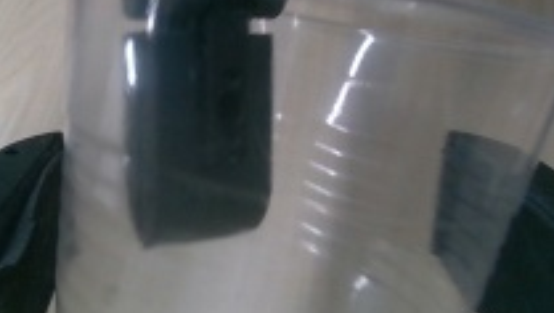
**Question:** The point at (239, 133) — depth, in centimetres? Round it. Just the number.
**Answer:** 7

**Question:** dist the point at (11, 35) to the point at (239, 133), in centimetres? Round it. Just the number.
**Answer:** 25

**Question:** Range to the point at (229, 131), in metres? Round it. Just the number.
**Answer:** 0.07

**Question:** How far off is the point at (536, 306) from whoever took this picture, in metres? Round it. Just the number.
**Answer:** 0.08

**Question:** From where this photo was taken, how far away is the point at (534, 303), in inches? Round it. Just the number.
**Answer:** 3

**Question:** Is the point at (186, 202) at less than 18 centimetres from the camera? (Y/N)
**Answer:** Y

